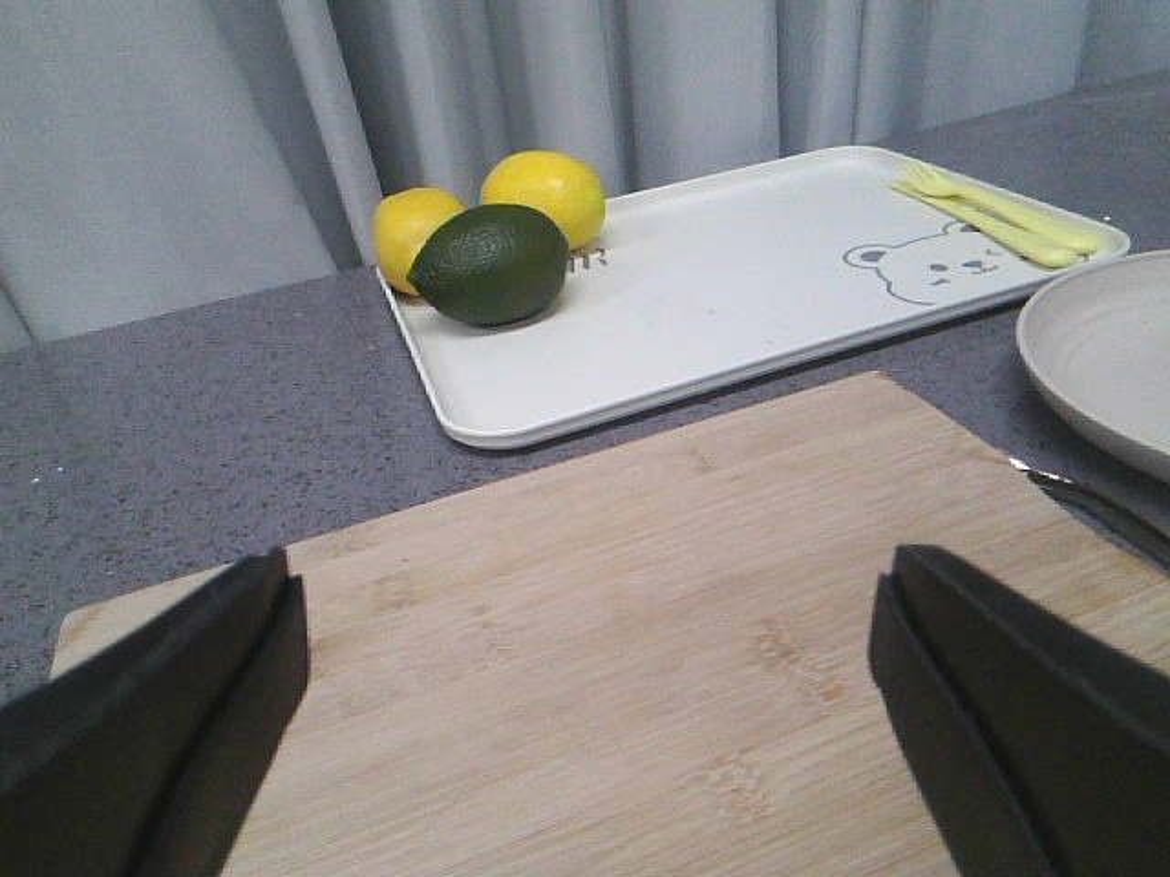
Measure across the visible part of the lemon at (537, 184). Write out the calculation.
Physical span ≈ 7.4 cm
Opposite edges: (499, 164), (603, 219)
Span in the image = √((603 − 499)² + (219 − 164)²) = 118 px
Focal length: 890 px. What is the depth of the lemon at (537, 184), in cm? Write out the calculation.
Distance from the camera = focal length × physical span ÷ span in the image = 890 × 7.4 ÷ 118 = 55.8 cm
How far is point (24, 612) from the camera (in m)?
0.343
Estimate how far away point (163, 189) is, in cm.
55.9
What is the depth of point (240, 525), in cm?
37.4
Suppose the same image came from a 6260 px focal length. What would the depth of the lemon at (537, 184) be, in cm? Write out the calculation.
Distance from the camera = focal length × physical span ÷ span in the image = 6260 × 7.4 ÷ 118 = 392.6 cm
